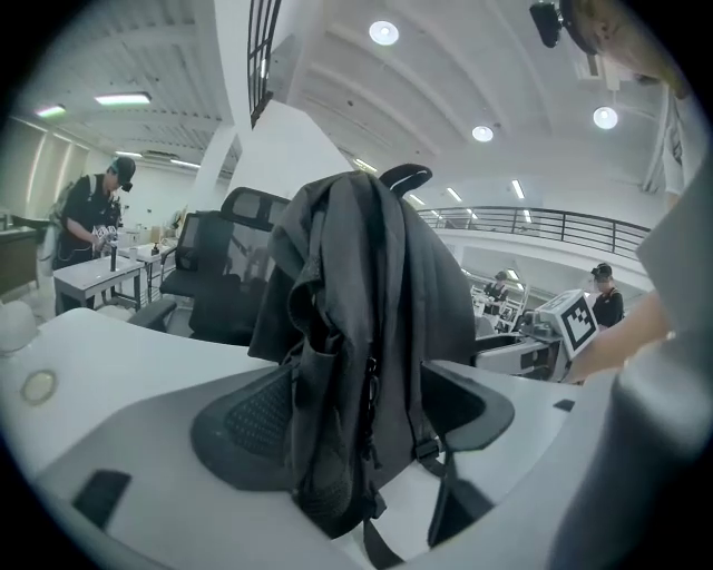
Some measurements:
* **camera-nearest of the surface at 460,224 and the surface at 267,225:** the surface at 267,225
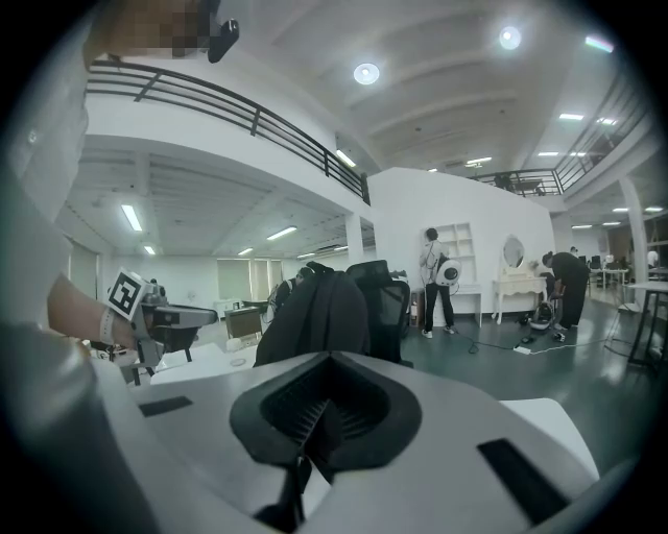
* **camera-nearest of the surface at 356,200 and the surface at 406,154:** the surface at 356,200
